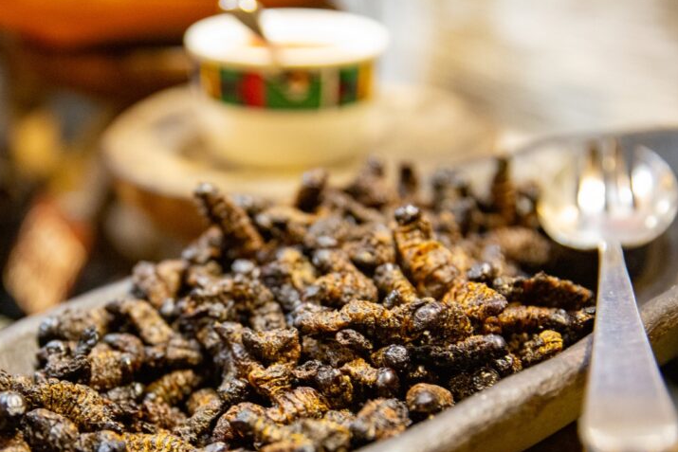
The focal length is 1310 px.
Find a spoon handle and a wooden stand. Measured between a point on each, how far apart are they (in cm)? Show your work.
Spoon handle: pixel (625, 374), depth: about 52.7 cm
Wooden stand: pixel (184, 160), depth: about 90.3 cm
Offset in the image plane: about 23.2 cm
Depth offset = 90.3 - 52.7 = 37.6 cm
Straight-line distance = sqrt(offset in the image plane^2 + depth offset^2) = sqrt(23.2^2 + 37.6^2) = 44.2 cm
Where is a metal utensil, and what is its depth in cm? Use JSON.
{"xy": [620, 328], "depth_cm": 56.1}
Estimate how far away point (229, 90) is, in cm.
85.7
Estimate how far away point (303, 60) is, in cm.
84.4
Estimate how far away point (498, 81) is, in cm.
116.2
